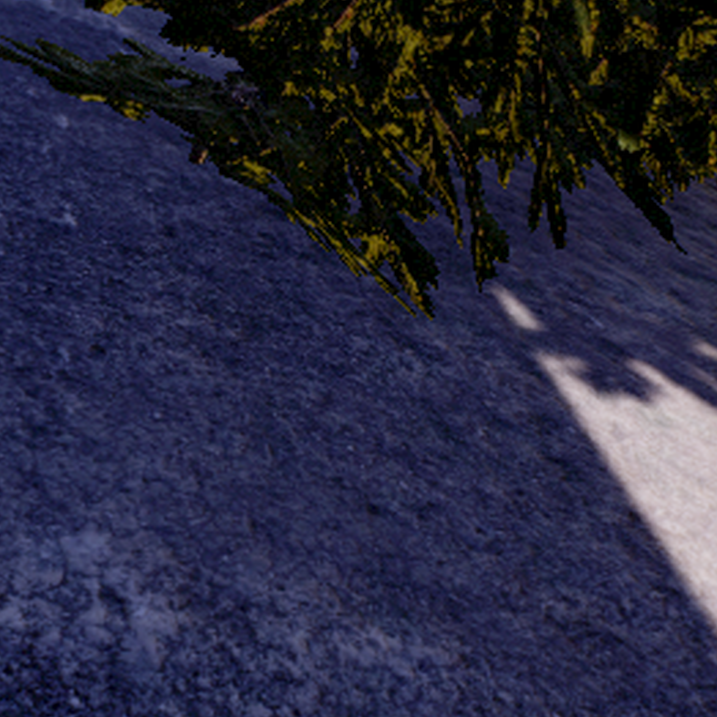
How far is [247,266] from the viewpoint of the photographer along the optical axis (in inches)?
144

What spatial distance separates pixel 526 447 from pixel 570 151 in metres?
2.61

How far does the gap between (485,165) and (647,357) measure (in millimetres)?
2179

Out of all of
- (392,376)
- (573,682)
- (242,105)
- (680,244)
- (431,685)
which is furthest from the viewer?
(680,244)

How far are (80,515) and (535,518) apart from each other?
1.47 meters

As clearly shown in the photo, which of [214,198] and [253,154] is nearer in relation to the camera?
[253,154]

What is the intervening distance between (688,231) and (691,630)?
4173 mm

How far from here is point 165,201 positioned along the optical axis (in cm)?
389

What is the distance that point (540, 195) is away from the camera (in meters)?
4.85

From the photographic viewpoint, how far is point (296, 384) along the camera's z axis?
310cm

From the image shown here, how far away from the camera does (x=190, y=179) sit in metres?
4.16

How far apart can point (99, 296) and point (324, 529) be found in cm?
122

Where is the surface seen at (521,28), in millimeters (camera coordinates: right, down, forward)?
(651, -1338, 3443)

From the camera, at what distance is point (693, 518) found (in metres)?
3.31

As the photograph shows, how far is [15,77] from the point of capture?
4421mm

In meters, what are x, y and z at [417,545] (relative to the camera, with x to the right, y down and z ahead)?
(0.17, 0.54, 2.66)

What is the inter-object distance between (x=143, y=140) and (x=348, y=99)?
1.22m

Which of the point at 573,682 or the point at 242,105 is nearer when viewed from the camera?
the point at 573,682

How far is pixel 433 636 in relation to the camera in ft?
7.89

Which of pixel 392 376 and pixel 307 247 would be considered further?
pixel 307 247

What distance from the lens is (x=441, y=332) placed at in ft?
12.4

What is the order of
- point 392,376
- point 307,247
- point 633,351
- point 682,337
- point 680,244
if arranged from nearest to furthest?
point 392,376, point 307,247, point 633,351, point 682,337, point 680,244

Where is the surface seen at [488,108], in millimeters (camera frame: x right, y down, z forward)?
(642, -1263, 4289)
